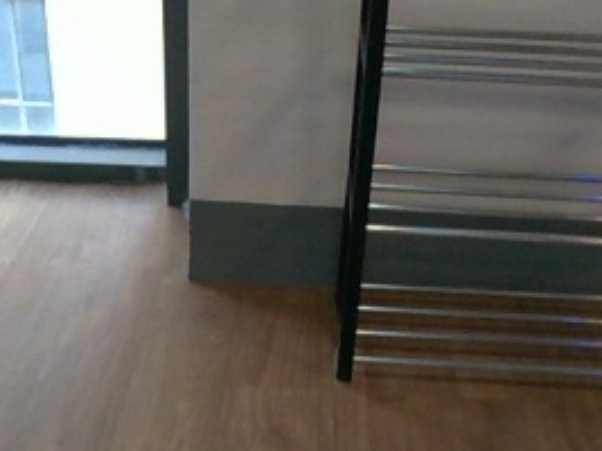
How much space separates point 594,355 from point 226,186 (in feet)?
1.609

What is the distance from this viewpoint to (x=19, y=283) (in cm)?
121.5

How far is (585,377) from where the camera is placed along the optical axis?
1020 mm

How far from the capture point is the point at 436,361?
1008 mm

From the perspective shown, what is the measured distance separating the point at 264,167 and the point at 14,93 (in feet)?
2.201

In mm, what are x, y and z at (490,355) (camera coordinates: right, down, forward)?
(222, 153, 1056)

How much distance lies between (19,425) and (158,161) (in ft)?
2.286

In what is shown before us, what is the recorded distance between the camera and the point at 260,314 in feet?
3.739

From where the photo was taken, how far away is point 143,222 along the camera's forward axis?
4.571 feet

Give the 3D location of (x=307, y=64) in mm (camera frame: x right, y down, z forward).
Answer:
(7, -183, 1081)

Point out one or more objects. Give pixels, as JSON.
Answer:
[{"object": "shoe rack", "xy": [578, 138]}]

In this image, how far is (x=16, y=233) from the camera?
1.355 metres

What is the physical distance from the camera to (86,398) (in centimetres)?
96.7

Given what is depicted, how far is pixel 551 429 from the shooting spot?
934 mm
